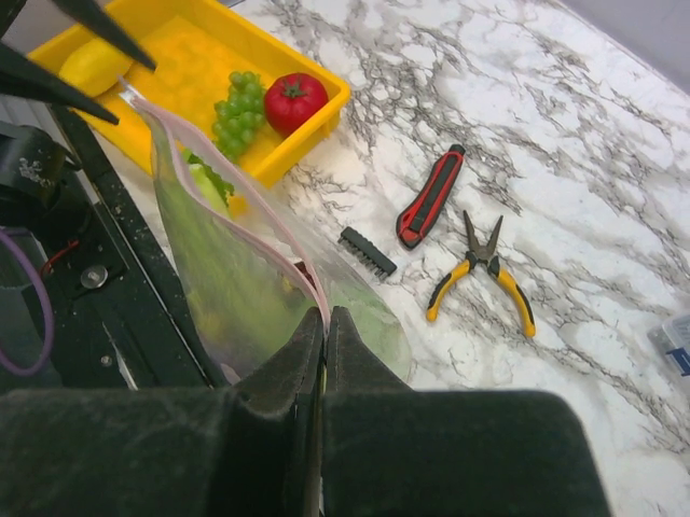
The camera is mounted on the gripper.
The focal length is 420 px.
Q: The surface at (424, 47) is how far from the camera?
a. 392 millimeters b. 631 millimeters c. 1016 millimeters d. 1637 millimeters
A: b
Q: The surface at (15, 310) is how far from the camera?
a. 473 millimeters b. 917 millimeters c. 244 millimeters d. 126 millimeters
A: a
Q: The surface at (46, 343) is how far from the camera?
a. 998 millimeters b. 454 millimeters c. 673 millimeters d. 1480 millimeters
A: b
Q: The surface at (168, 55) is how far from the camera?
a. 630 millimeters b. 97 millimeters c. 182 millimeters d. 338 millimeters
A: a
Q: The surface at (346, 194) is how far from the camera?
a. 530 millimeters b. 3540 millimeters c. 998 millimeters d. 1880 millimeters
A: a
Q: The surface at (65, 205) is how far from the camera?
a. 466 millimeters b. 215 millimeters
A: a
